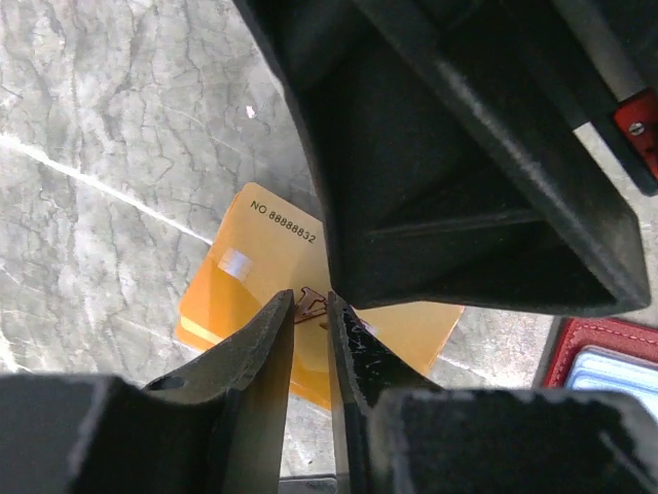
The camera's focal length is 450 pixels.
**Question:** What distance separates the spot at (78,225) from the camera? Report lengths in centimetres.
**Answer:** about 16.6 centimetres

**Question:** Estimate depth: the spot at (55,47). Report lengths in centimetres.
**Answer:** about 16.0 centimetres

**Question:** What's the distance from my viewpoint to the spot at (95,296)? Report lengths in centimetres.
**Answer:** about 16.9 centimetres

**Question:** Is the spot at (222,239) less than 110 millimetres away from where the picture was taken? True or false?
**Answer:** false

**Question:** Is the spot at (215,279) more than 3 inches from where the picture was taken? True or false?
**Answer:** true

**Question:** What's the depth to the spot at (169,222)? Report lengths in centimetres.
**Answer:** about 16.4 centimetres

